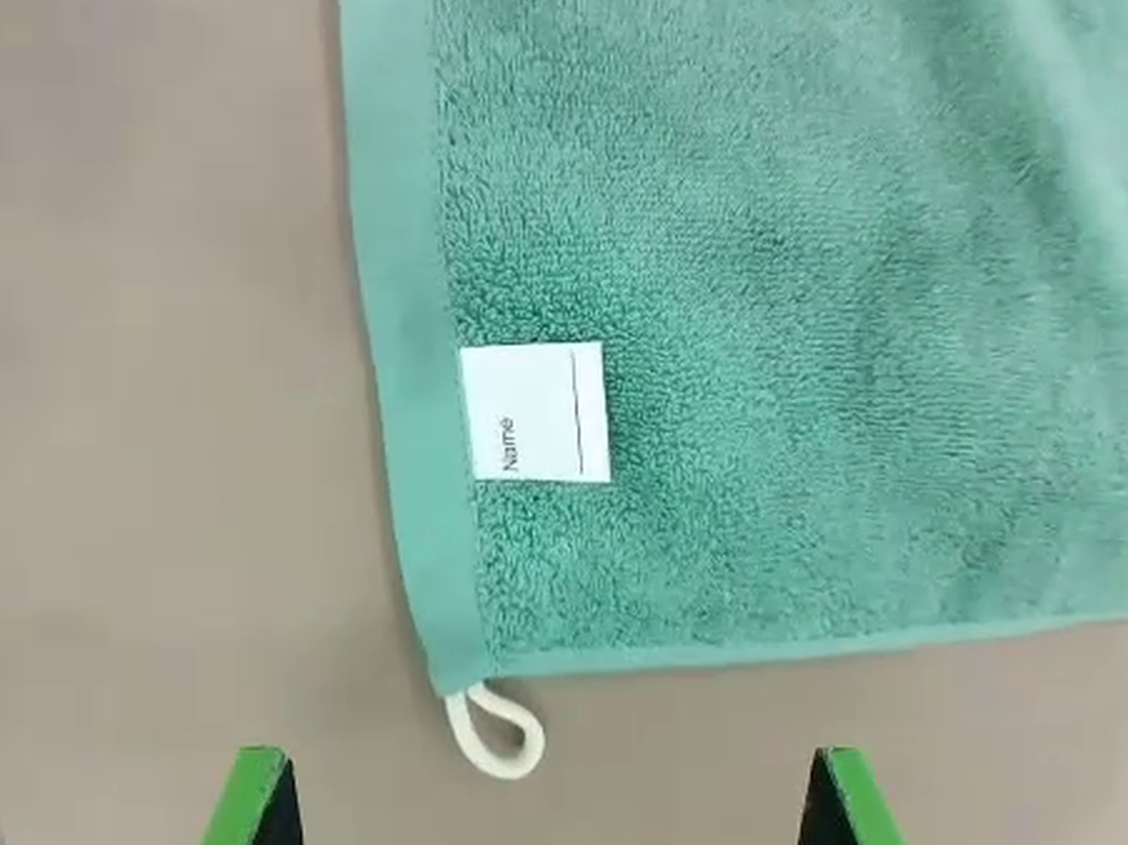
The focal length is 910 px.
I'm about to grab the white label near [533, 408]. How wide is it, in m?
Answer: I'd say 0.031 meters.
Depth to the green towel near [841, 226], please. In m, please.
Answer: 0.183 meters from the camera.
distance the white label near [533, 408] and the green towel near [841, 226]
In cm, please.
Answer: My estimate is 8.0 centimeters.
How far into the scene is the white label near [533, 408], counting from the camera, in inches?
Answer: About 7.8 inches.
